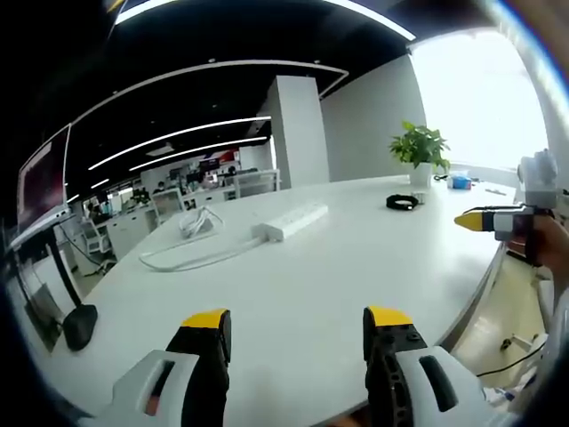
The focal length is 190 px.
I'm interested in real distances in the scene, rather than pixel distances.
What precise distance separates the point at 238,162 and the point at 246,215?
5142 mm

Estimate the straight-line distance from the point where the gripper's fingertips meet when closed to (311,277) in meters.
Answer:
0.111

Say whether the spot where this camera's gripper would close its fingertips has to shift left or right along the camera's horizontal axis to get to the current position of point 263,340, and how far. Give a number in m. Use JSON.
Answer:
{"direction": "left", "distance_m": 0.022}

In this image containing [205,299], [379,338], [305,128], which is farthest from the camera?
[305,128]

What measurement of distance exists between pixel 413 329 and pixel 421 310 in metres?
0.101

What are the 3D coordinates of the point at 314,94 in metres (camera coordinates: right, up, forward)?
(0.386, 2.188, 2.673)

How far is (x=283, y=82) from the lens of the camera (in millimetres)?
2486

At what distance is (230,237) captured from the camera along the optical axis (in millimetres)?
398

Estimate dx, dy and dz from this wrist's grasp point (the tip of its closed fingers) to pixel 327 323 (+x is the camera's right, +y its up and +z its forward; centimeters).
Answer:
(3.6, -4.3, 2.8)

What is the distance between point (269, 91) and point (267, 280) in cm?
360.1

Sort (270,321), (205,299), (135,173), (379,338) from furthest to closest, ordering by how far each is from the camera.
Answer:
(135,173), (205,299), (270,321), (379,338)

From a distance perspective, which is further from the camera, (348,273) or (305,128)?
(305,128)

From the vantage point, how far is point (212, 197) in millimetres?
2238

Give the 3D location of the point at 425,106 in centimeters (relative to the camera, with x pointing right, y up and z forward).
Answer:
(168.1, 145.3, 155.9)

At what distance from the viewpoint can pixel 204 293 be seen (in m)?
0.213

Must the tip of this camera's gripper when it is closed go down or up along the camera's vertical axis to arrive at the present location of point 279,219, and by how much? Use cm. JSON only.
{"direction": "up", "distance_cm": 5.6}

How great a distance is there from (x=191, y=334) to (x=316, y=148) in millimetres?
3117

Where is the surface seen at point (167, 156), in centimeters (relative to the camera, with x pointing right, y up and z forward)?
(-373.4, 197.0, 446.0)

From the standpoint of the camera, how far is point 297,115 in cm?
268.6

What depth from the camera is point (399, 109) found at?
1.917m

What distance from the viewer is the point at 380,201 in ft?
1.823

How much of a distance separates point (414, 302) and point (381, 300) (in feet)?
0.123

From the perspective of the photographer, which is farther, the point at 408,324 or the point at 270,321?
the point at 270,321

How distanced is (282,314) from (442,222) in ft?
1.278

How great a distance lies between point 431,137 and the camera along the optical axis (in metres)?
0.703

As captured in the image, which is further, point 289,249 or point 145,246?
point 145,246

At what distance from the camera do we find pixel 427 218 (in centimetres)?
36.1
